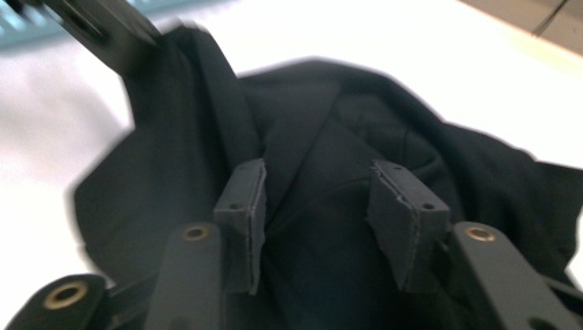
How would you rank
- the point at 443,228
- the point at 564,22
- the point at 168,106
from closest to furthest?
the point at 443,228, the point at 168,106, the point at 564,22

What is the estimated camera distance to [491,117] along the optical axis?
227mm

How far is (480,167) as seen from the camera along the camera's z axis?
0.16m

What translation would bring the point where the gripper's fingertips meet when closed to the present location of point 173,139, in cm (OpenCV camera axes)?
(-6.3, -1.8, 2.5)

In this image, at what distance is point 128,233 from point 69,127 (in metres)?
0.13

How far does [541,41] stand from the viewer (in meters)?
0.34

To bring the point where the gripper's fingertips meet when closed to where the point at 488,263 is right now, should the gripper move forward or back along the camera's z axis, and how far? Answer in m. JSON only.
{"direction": "back", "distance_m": 0.056}

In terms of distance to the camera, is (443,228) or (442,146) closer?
(443,228)

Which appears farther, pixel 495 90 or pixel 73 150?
pixel 495 90

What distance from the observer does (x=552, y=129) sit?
0.22m

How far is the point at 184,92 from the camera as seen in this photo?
146 mm

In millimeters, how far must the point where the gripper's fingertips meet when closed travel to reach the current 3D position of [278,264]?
33

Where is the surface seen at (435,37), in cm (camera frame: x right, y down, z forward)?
(14.4, -12.7, 29.7)

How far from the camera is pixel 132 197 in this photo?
13.0cm

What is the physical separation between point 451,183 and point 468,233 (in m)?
0.11

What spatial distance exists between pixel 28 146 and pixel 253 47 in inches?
7.32

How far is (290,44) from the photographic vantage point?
278mm

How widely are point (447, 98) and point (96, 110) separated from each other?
26.9 centimetres

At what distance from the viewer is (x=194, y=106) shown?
0.14 m

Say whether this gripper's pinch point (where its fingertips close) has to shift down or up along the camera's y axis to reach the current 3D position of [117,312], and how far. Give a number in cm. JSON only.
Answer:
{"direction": "down", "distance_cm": 2.2}

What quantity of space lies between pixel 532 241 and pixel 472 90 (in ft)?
0.49

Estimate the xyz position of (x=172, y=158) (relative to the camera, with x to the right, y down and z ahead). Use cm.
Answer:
(-5.3, -0.3, 13.3)

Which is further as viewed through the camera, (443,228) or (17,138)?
(17,138)

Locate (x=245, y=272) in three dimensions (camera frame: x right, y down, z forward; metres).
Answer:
(-0.011, 0.026, 0.071)

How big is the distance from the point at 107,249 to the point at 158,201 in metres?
0.03

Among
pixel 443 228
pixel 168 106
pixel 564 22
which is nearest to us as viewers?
pixel 443 228

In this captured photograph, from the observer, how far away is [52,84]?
0.23 meters
